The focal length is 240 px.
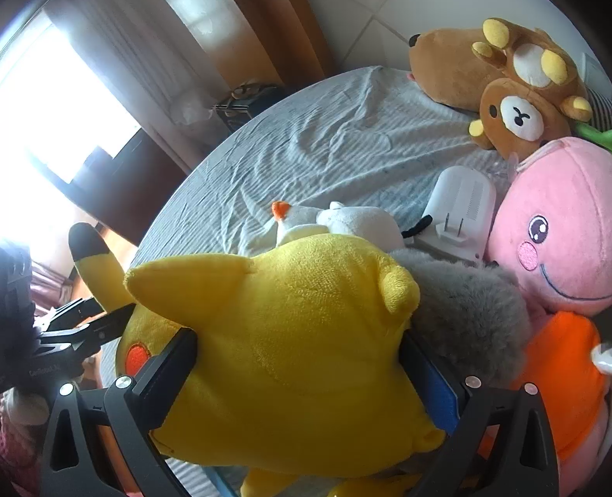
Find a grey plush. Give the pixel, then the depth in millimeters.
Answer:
(467, 306), 95 millimeters

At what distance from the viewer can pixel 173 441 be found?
76mm

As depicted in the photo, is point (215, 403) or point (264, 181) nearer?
point (215, 403)

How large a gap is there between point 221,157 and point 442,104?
406 millimetres

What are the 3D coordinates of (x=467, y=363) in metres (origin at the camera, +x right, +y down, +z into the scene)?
(0.077, 0.053, 0.084)

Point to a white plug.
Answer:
[460,213]

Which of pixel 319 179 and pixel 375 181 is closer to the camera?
pixel 375 181

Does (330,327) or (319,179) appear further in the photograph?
(319,179)

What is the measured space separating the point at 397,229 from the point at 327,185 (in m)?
0.130

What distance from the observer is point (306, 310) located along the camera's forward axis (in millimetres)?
92

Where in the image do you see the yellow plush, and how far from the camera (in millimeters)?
(289,337), 89 millimeters

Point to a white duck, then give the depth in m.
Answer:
[343,220], 0.182 m

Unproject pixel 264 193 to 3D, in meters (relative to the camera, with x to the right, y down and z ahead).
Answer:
(-0.056, -0.076, 0.319)

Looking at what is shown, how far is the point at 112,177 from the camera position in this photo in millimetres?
1001

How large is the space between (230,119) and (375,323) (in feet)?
2.623

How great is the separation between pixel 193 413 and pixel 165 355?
3.7 centimetres

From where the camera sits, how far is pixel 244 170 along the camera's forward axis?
36.7 centimetres

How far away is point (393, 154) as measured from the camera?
0.889 feet

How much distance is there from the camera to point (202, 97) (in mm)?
923

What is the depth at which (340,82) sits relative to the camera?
42.2cm

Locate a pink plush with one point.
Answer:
[557,236]

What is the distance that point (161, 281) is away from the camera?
93 millimetres
